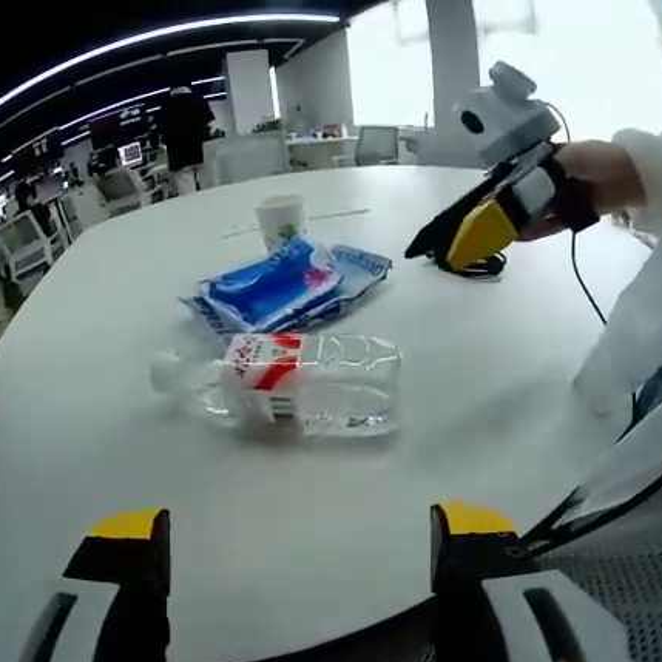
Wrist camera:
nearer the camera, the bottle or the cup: The bottle.
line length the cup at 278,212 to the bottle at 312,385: 269 millimetres.
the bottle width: 58 millimetres.
